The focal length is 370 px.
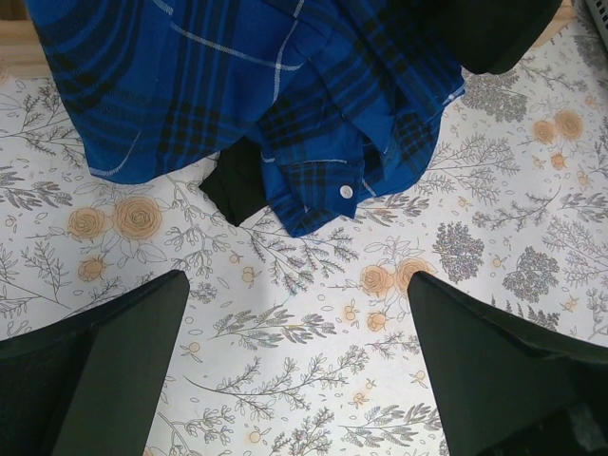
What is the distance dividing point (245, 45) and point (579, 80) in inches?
17.66

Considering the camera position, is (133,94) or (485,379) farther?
(133,94)

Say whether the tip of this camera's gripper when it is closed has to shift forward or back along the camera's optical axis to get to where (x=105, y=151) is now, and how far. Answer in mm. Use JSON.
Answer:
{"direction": "forward", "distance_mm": 42}

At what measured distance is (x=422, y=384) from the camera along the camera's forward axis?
34.4 centimetres

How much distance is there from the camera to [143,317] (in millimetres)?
110

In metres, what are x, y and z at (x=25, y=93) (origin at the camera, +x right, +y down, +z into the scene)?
(-0.244, -0.121, 0.317)

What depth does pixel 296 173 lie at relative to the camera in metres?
0.308

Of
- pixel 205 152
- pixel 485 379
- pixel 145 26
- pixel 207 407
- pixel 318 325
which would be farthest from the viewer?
pixel 318 325

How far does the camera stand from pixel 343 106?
25.2 cm

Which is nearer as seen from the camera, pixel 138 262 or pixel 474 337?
pixel 474 337

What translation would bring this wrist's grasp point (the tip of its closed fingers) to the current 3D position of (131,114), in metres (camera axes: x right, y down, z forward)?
(-0.084, -0.078, 0.034)

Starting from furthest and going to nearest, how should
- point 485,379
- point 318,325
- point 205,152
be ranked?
1. point 318,325
2. point 205,152
3. point 485,379

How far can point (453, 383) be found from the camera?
4.26 inches

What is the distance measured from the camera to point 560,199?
16.52 inches

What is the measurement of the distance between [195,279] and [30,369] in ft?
0.848

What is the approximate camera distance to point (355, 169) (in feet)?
0.979

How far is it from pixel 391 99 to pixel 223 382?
0.260m

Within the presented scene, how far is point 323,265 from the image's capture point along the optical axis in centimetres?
34.5

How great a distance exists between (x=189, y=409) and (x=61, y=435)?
0.252 meters

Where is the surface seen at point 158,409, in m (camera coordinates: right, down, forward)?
(-0.119, 0.142, 0.293)

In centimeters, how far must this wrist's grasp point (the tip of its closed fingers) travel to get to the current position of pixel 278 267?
18.8

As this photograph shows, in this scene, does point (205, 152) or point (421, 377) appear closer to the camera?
point (205, 152)

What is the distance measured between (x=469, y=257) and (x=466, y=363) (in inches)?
12.09

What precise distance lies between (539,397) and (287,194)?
0.921ft

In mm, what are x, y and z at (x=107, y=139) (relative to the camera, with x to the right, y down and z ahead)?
(-99, -47, 183)

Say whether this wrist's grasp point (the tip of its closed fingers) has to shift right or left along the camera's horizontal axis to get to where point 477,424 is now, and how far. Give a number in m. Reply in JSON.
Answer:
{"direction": "right", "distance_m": 0.048}

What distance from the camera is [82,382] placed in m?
0.079
